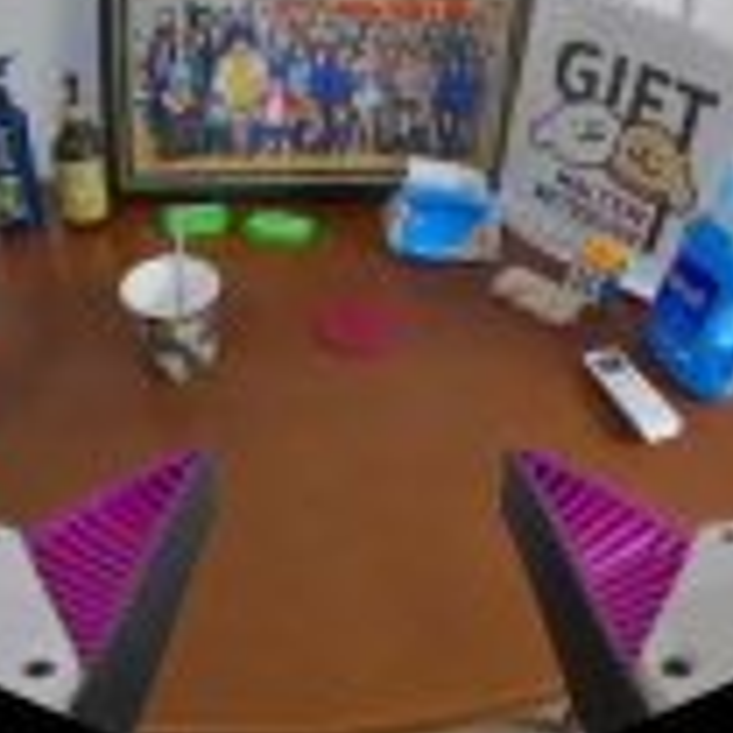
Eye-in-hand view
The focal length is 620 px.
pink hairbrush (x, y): Not in the image
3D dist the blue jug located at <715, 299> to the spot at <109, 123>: 784 mm
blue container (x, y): <447, 222>
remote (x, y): <630, 391>
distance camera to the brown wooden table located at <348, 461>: 545 mm
